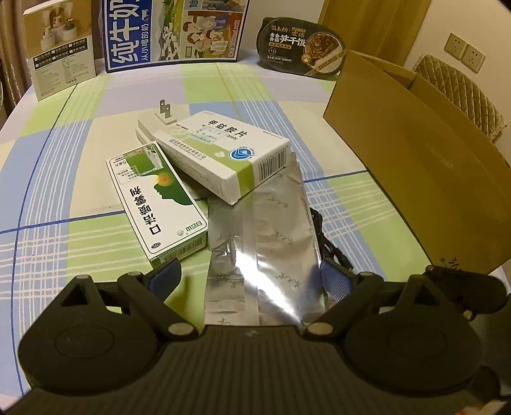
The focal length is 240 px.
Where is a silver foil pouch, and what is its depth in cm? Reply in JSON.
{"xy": [263, 275], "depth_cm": 14.1}
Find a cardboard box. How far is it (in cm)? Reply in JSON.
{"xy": [446, 179], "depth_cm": 19.2}
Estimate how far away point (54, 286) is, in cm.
14.2
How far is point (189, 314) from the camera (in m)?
0.162
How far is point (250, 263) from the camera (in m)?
0.145
